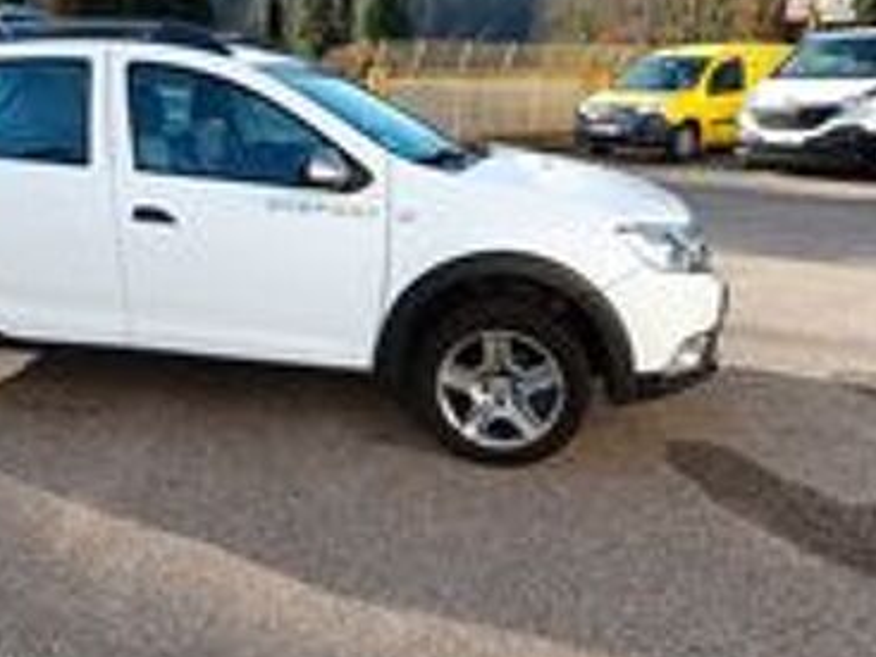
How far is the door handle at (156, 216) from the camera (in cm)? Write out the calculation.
Opposite edges: (131, 212), (175, 217)
Physical span ≈ 16.8 cm
Span in pixels = √((175 − 131)² + (217 − 212)²) = 44 px
Focal length ≈ 930 px
Depth = focal length × physical span ÷ span in pixels = 930 × 16.8 ÷ 44 = 355.1 cm
